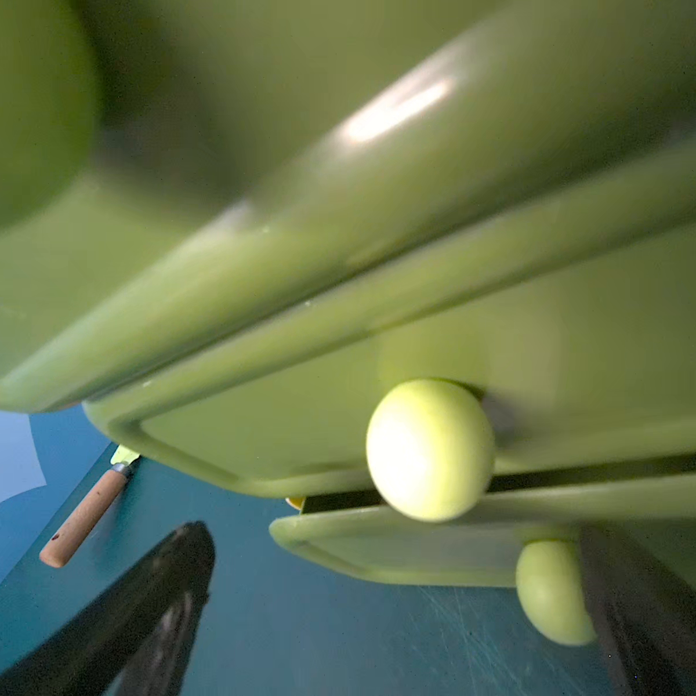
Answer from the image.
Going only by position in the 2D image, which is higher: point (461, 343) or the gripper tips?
In the 2D image, point (461, 343) appears higher than the gripper tips.
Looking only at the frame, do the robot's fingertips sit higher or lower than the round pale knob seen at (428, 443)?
In the frame, the robot's fingertips appear lower than the round pale knob seen at (428, 443).
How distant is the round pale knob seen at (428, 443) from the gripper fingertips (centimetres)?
My estimate: 4.8 centimetres.
